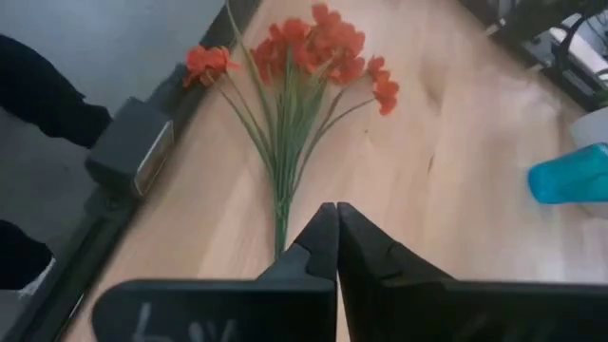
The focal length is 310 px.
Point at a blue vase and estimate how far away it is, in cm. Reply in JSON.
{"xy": [568, 179], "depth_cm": 37.8}
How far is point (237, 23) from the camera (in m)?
0.273
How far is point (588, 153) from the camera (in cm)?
36.2
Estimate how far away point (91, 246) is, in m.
0.183
